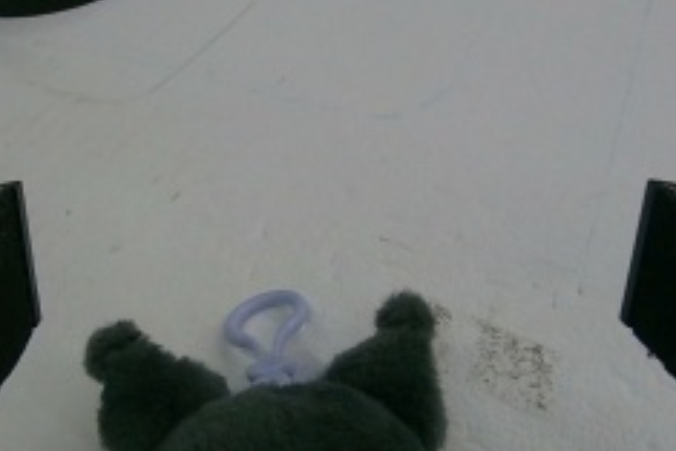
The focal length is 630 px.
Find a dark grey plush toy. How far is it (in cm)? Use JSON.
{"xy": [291, 446], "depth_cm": 12.3}
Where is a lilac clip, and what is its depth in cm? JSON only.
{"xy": [268, 331], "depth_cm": 20.1}
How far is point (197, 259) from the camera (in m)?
0.227
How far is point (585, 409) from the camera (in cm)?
17.1
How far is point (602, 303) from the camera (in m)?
0.195
